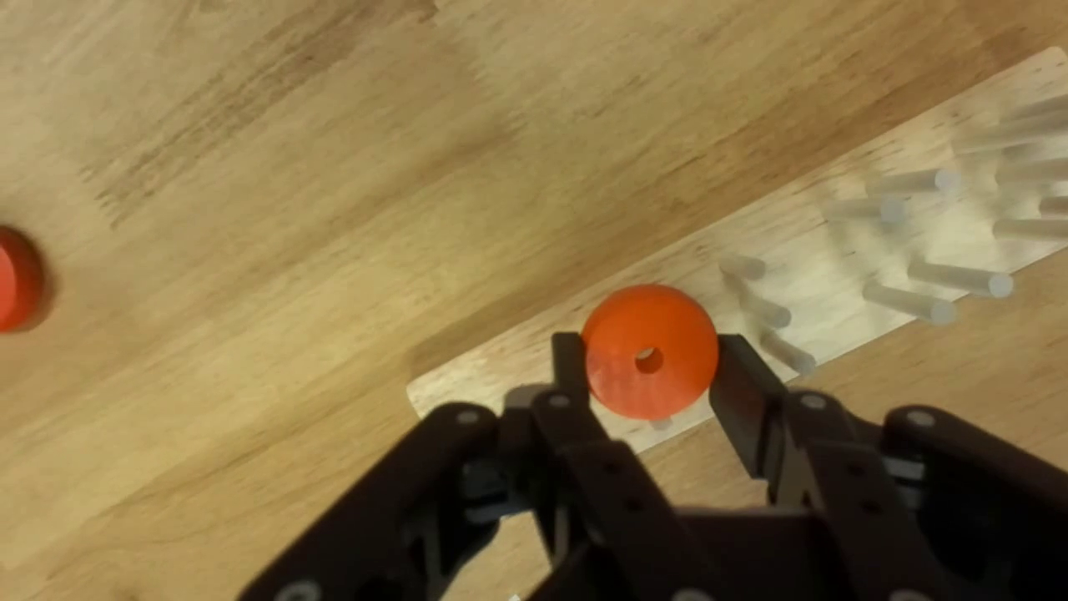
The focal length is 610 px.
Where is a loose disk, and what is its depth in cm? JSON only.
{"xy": [17, 280], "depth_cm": 20.0}
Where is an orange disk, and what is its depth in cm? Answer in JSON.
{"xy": [650, 326], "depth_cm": 15.8}
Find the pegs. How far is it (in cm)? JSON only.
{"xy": [959, 278], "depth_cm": 17.2}
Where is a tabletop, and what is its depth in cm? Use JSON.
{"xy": [293, 125], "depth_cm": 19.8}
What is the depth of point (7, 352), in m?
0.21
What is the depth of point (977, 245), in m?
0.18
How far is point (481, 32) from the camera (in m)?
0.19
